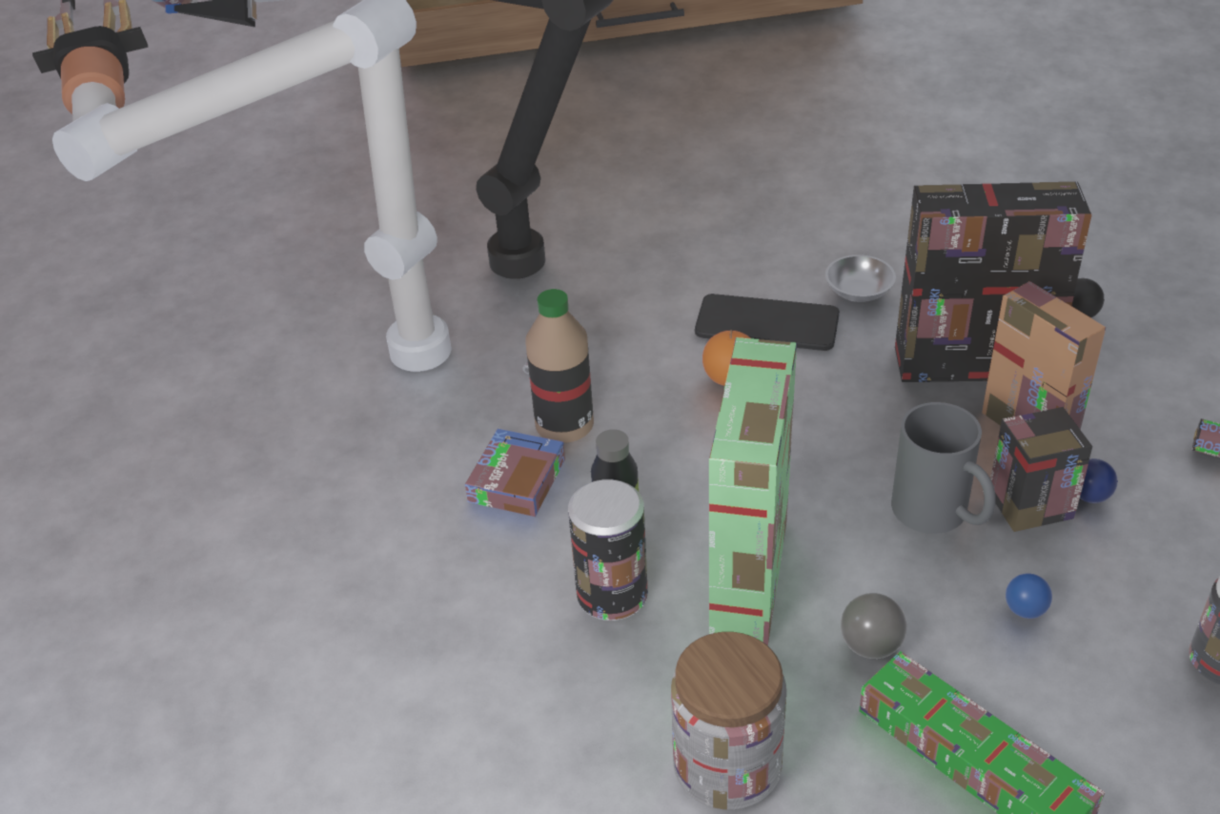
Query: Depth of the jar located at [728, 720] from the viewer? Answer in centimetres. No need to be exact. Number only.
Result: 100
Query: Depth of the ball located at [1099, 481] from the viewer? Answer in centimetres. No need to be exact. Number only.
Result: 128
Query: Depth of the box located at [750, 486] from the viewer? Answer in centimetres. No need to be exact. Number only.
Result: 107
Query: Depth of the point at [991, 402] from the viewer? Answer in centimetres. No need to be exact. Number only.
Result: 139
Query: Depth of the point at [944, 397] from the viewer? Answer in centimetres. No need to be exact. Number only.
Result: 143
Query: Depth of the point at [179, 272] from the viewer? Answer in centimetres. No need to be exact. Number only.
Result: 167
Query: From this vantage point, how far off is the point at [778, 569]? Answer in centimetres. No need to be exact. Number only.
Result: 124
